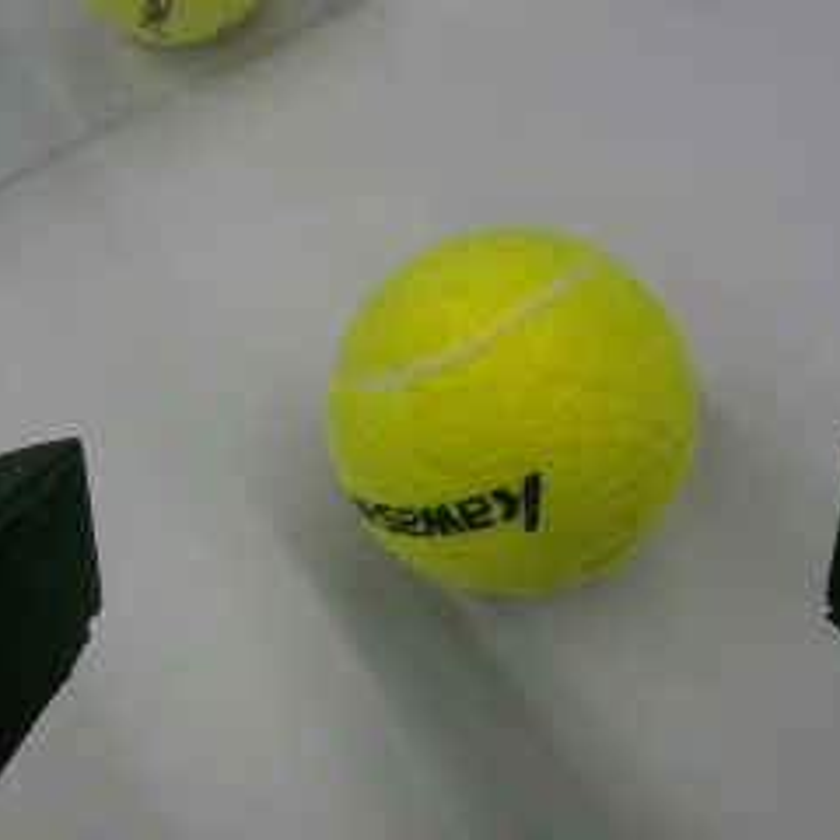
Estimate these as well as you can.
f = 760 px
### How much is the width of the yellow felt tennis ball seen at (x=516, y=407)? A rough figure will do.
60 mm

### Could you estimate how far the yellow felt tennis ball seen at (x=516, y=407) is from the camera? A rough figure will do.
111 mm

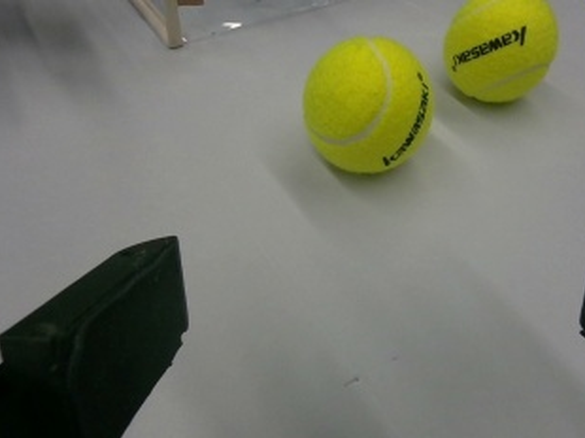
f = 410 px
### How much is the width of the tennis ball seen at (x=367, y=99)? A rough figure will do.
61 mm

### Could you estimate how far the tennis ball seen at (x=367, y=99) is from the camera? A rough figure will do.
180 mm

